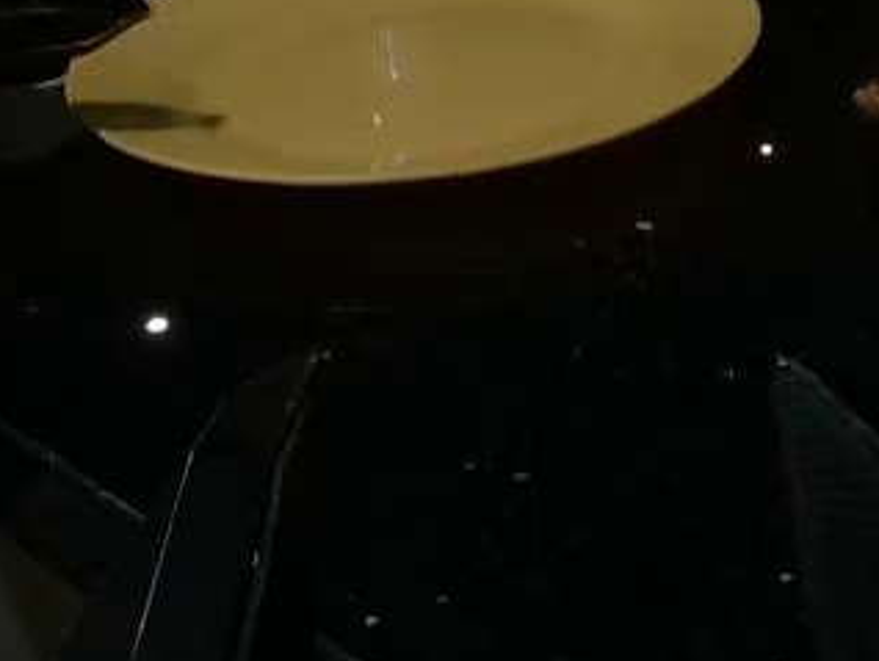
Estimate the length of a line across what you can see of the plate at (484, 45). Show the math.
Actual span ≈ 20.1 cm
Opposite edges: (67, 92), (760, 15)
Span in the image = √((760 − 67)² + (92 − 15)²) = 697 px
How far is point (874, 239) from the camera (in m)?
0.254
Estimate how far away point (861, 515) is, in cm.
8.5
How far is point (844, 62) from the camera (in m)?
0.337
